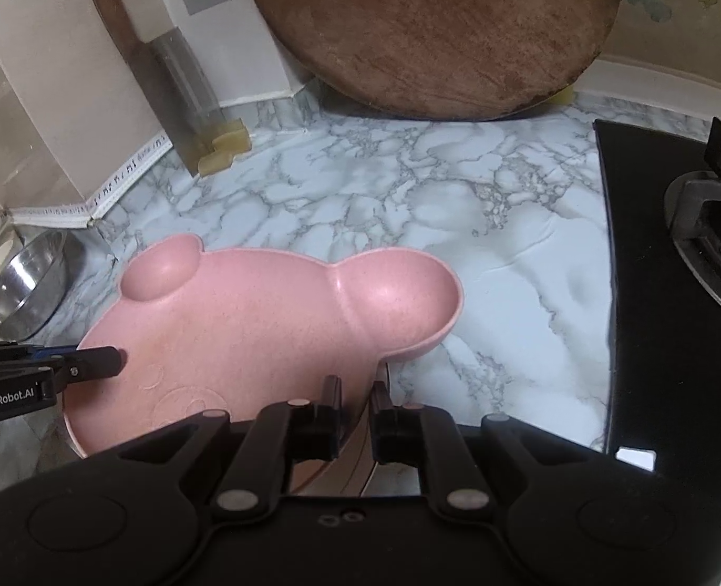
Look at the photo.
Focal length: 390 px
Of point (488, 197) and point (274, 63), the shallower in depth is point (488, 197).
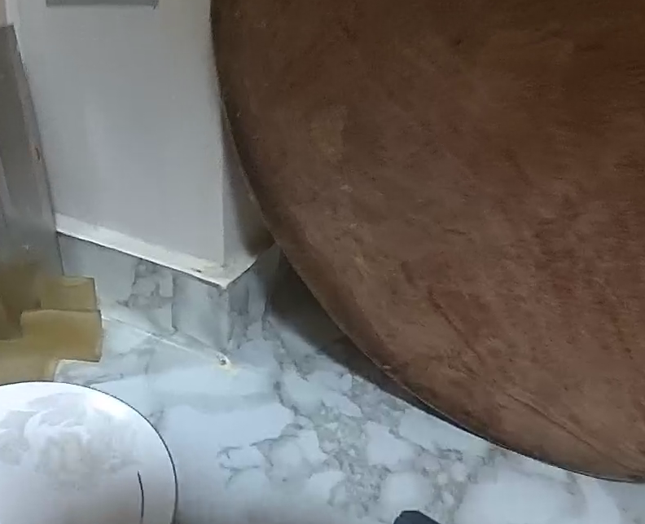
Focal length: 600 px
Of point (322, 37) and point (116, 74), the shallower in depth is point (322, 37).
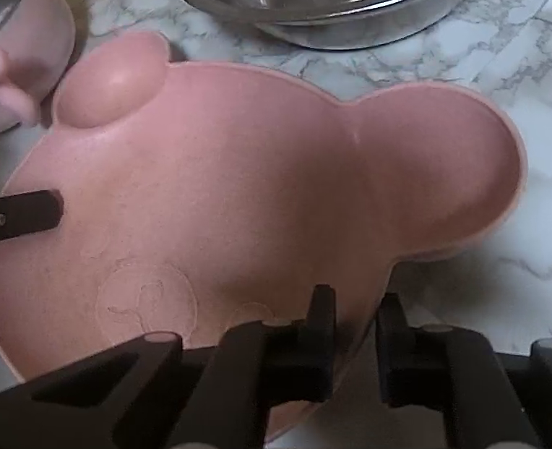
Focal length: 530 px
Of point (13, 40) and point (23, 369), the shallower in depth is point (23, 369).
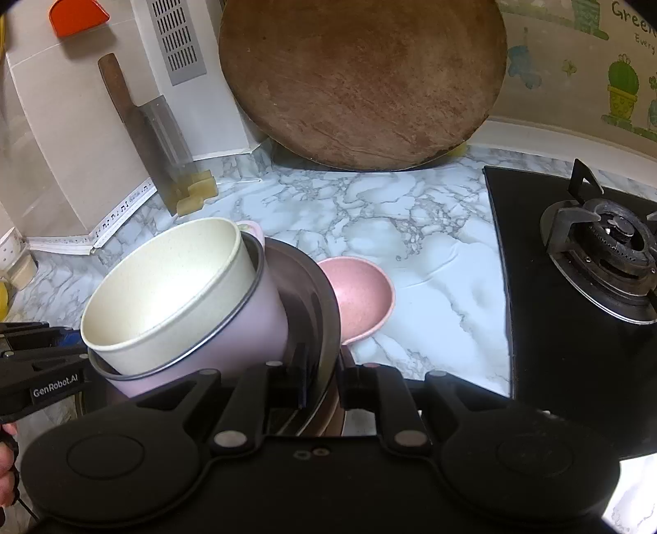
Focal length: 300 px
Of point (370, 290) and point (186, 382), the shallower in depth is point (186, 382).
